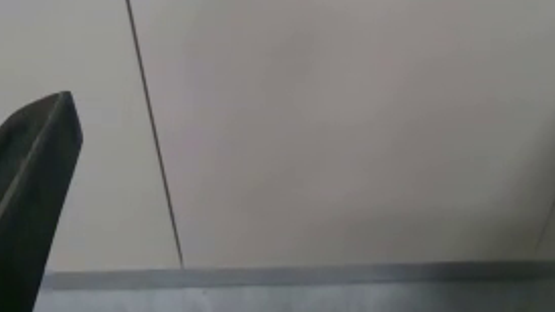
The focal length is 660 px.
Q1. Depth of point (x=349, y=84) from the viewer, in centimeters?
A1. 58 cm

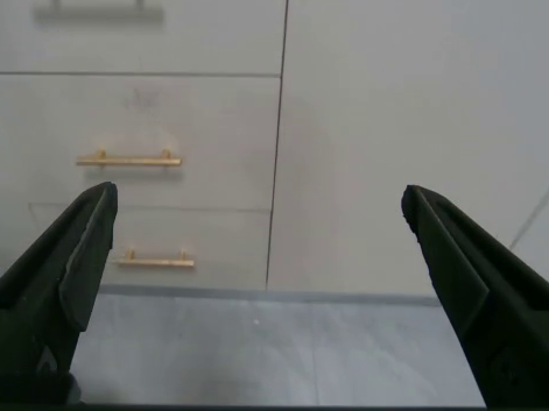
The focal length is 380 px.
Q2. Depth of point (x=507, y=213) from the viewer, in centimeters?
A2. 68 cm

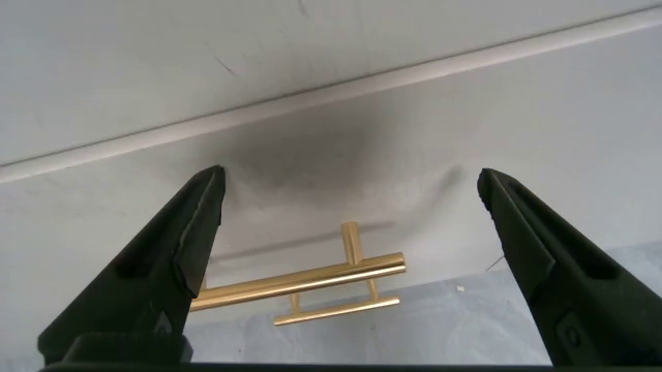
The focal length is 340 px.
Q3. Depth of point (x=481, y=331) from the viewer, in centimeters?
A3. 55 cm

